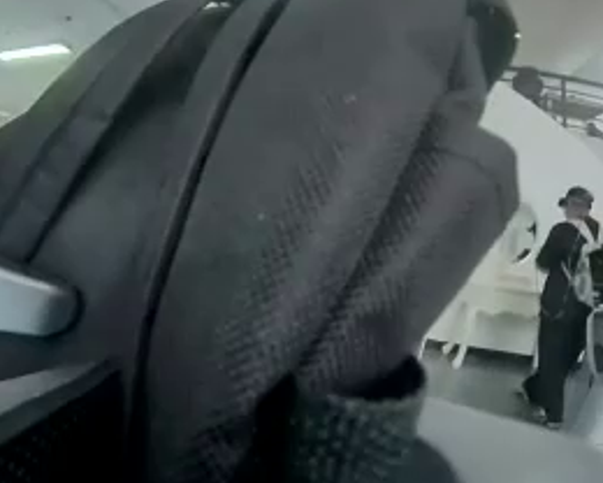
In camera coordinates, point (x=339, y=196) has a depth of 8.5 cm.
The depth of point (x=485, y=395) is 244.0 cm.
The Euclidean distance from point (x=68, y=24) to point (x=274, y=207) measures 325.0 cm.
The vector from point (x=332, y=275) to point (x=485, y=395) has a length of 290.5 cm.
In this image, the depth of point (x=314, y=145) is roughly 8.8 cm.
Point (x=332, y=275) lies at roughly 8.5 cm from the camera.
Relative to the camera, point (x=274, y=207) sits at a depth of 8.5 cm.
